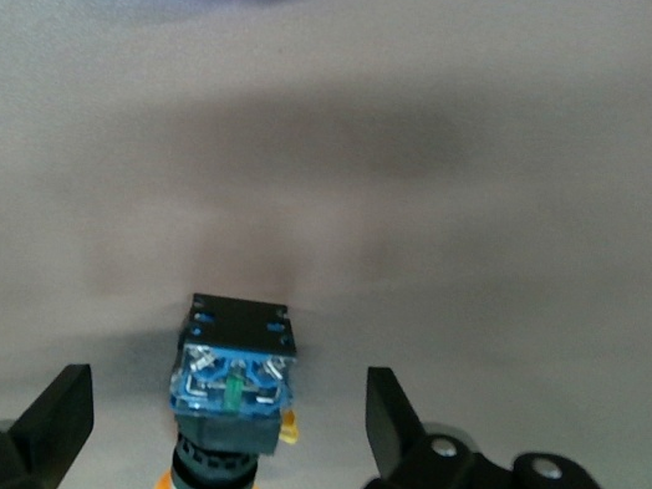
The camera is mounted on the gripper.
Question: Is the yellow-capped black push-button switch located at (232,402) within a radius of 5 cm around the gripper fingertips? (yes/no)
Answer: yes

